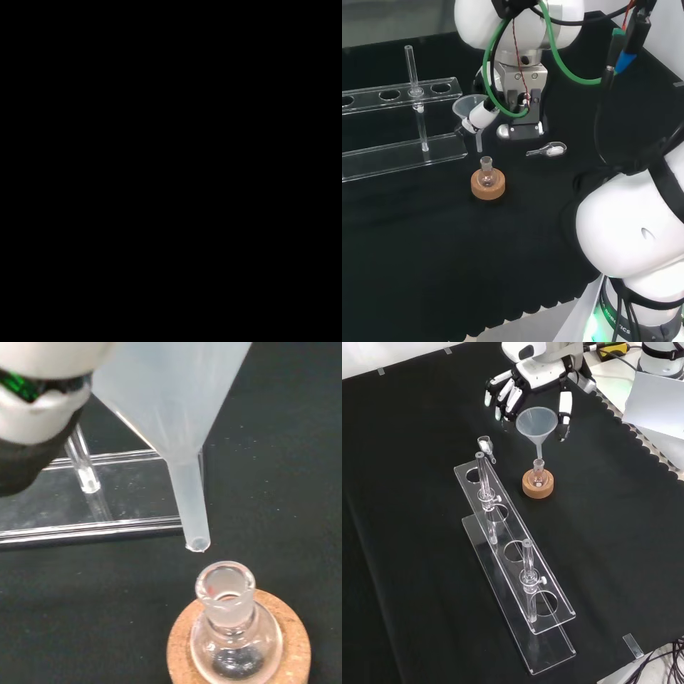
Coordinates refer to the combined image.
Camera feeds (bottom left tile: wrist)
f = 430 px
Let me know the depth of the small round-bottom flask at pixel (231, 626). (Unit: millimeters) 204 mm
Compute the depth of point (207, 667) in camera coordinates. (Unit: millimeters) 227 mm
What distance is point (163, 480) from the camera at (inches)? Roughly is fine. 15 in
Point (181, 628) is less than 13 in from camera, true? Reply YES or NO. YES
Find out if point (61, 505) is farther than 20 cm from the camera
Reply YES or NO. YES
